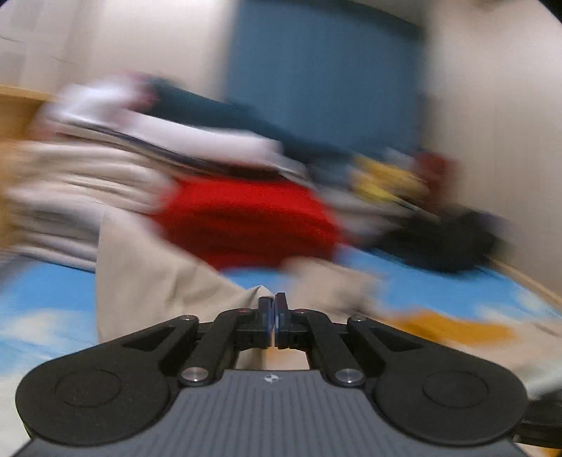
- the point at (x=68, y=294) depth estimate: 18.0 in.
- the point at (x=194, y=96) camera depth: 30.1 in.
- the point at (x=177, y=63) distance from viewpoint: 37.7 in.
